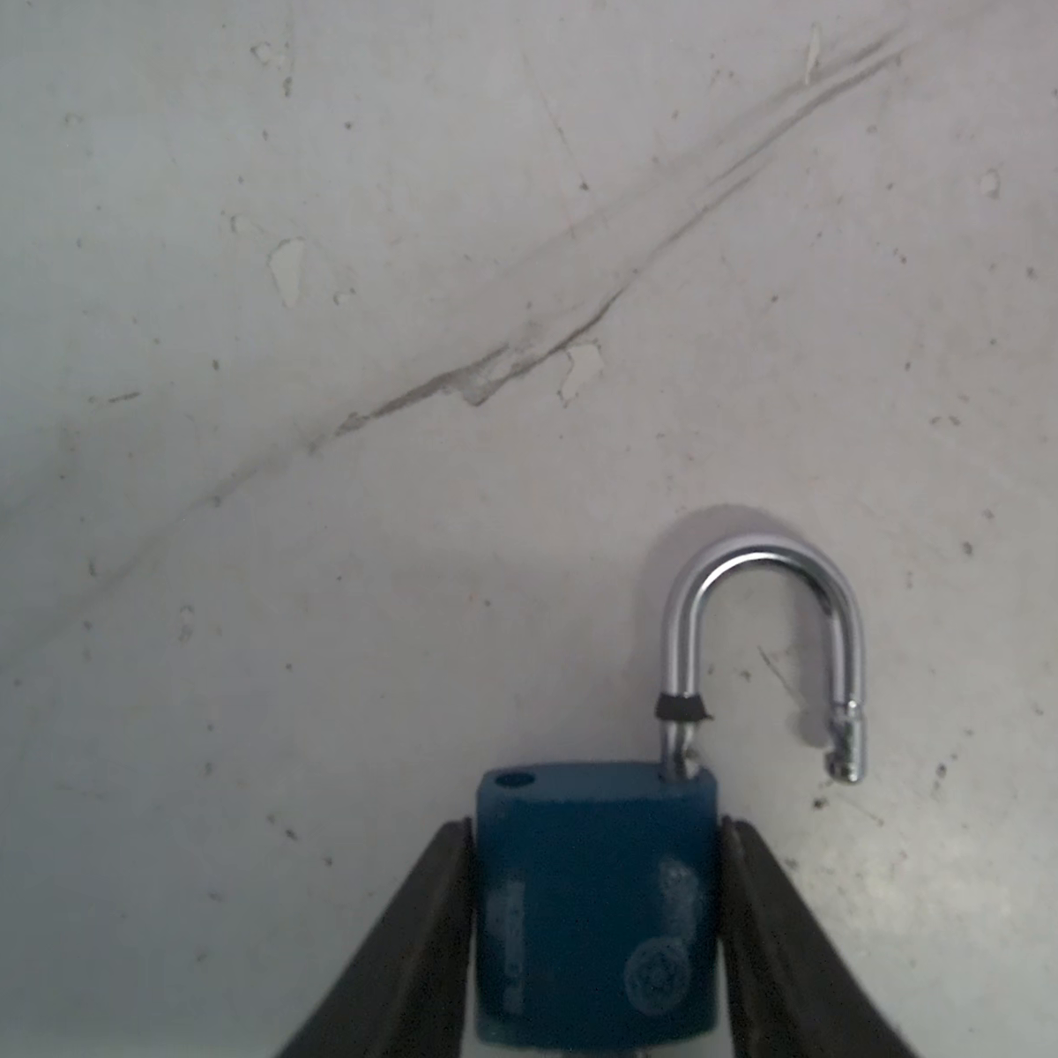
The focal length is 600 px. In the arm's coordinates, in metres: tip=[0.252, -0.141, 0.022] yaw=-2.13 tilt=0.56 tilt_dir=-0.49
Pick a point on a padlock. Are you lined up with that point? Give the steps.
Padlock: at (596, 839)
Going straight down, the gripper lands at: (597, 865)
Error right in the picture ≈ -0.001 m
Error up in the picture ≈ 0.007 m
Picture right, in the arm's axes = (cos(yaw), sin(yaw)) = (cos(-2.13), sin(-2.13)) = (-0.531, -0.848)
Picture up, in the arm's axes = (-sin(yaw), cos(yaw)) = (0.848, -0.531)
Move = error right × picture right + error up × picture up = -0.001 × (-0.531, -0.848) + 0.007 × (0.848, -0.531) = (0.006, -0.003) m
Goal = tip + move = (0.252, -0.141) + (0.006, -0.003) = (0.258, -0.144) m
Length of the move = √(0.006² + (-0.003)²) = 0.007 m
Lined up (within 0.02 m)? 0.007 < 0.02, so yes
